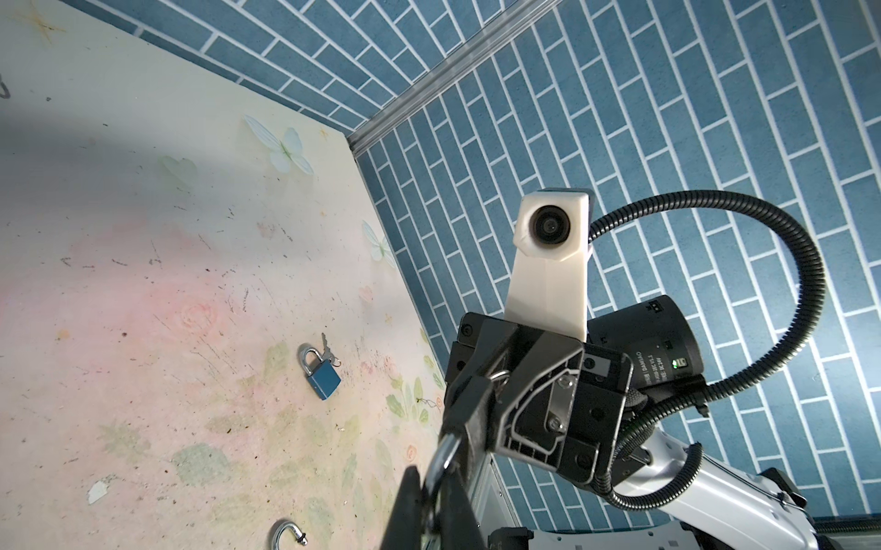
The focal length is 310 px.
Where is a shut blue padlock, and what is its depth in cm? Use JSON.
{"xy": [324, 379], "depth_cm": 39.9}
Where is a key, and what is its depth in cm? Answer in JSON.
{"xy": [448, 455], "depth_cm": 9.2}
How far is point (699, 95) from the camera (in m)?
0.510
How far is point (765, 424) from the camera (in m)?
0.565
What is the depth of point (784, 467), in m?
0.566
